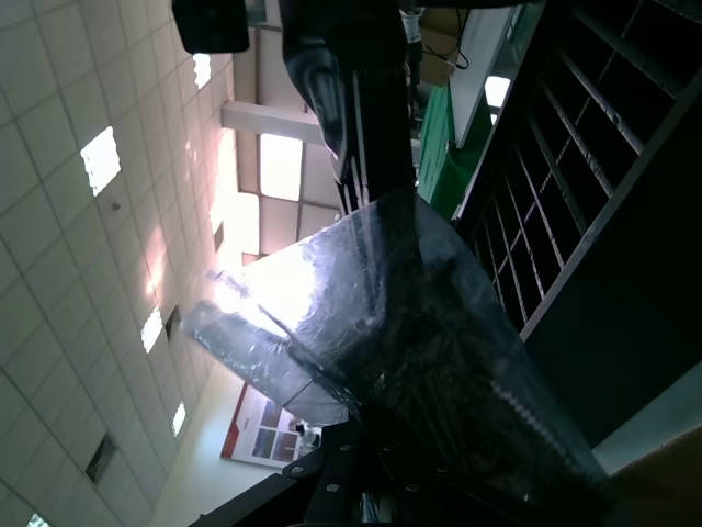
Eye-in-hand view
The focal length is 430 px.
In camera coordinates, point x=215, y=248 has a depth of 8.15 m.
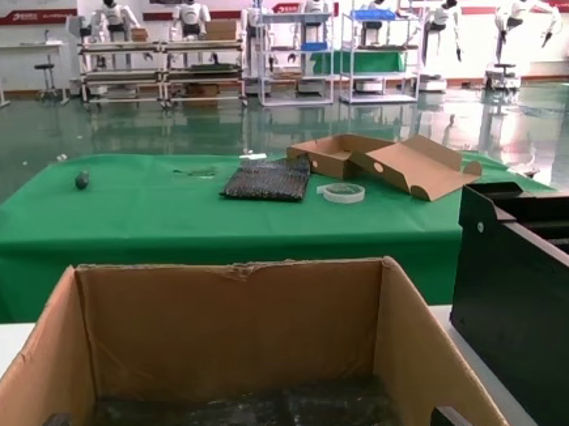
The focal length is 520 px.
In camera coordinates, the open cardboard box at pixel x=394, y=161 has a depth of 1.19 m.
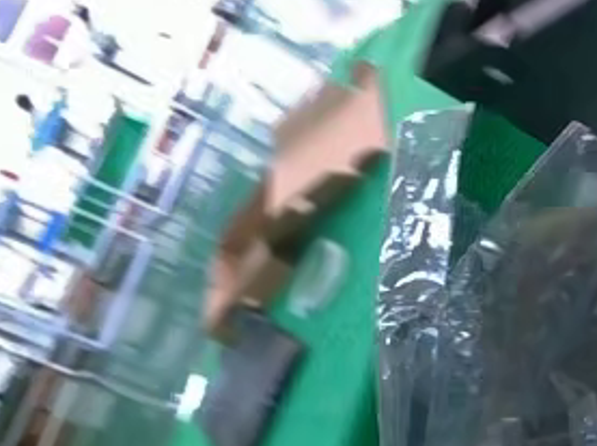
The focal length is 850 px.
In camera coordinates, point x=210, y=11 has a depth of 7.70 m.
